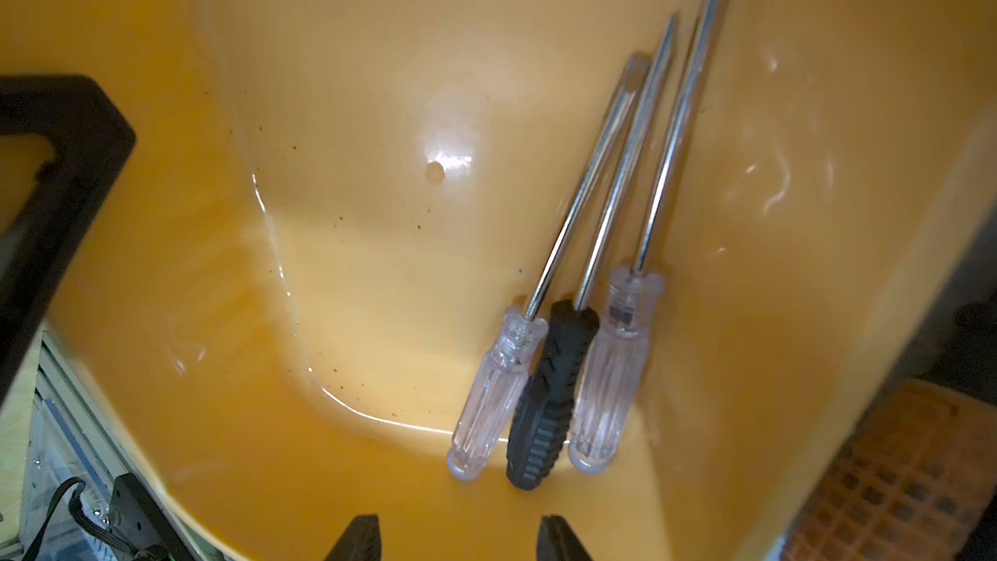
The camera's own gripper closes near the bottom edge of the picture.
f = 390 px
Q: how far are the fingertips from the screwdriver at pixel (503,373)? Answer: I'd put it at 0.060 meters.
